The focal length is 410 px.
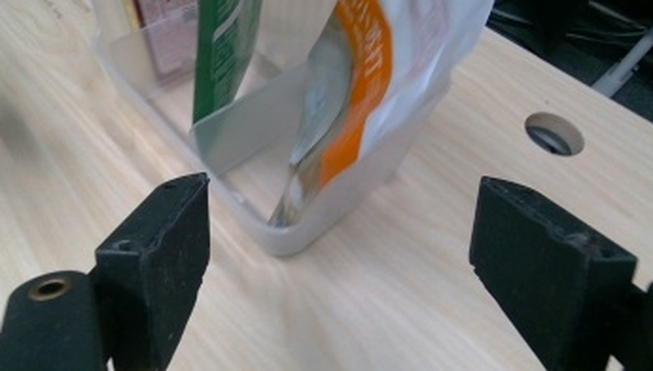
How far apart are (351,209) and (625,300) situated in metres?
0.225

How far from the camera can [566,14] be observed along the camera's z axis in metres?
1.465

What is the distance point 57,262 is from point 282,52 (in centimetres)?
23.8

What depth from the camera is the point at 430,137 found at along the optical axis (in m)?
0.344

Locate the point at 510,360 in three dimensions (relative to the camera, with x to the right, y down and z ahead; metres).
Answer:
(0.106, 0.102, 0.249)

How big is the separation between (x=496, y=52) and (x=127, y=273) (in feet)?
1.421

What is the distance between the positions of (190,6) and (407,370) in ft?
0.945

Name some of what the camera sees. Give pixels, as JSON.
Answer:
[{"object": "pouch", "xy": [392, 67]}, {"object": "bin", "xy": [317, 218]}]

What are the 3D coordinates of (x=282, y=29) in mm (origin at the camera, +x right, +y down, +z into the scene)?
(-37, -132, 341)

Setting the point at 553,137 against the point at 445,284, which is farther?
the point at 553,137

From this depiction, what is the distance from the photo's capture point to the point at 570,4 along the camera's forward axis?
1440 mm

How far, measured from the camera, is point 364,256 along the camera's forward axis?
27.7cm

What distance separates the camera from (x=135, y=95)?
267mm

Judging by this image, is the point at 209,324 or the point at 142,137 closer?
the point at 209,324

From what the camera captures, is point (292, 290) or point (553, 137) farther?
point (553, 137)

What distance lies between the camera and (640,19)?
68.06 inches

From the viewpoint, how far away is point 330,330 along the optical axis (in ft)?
0.810

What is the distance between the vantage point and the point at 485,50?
0.416 metres
